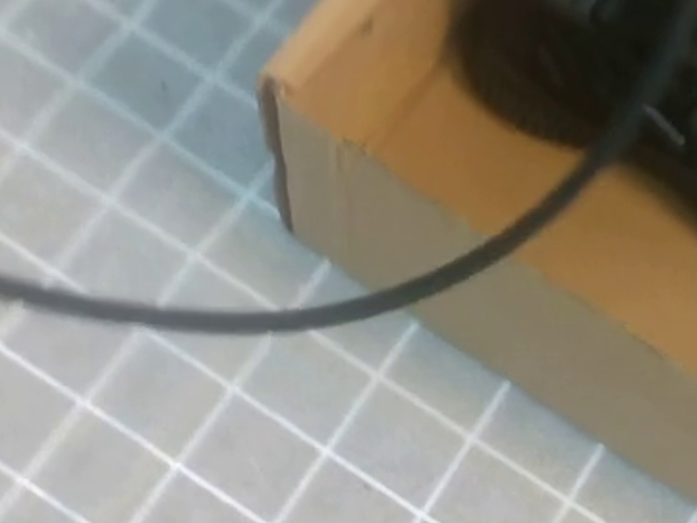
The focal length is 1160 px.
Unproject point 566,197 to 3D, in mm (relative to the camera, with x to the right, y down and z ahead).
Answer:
(99, -29, 521)

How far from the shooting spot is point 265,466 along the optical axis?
48.7 centimetres

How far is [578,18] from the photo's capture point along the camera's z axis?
0.474 meters

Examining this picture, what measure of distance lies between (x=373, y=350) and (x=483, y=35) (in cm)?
15.4

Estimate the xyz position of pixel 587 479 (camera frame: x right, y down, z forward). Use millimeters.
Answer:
(101, 92, 481)

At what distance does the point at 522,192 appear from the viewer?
1.732ft

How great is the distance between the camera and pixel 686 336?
499 mm

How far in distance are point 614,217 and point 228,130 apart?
7.16 inches

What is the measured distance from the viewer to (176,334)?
0.509 metres

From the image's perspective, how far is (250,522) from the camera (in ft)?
1.569

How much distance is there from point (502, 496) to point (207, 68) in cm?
24.3

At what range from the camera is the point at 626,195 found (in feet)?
1.723

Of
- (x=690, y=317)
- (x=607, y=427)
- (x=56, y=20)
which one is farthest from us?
(x=56, y=20)

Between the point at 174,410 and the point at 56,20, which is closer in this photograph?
the point at 174,410

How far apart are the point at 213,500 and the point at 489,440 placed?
0.386 ft

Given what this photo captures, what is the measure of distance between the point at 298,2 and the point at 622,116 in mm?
173

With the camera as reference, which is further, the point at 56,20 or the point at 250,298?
the point at 56,20

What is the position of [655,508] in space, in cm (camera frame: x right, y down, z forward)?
(12.8, 10.3, 47.5)

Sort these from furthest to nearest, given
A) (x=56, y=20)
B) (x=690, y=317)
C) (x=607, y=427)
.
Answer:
(x=56, y=20) > (x=690, y=317) > (x=607, y=427)

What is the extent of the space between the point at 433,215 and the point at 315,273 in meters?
0.129

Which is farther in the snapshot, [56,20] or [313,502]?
[56,20]

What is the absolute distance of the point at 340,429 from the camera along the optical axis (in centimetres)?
49.2

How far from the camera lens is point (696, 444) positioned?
407mm
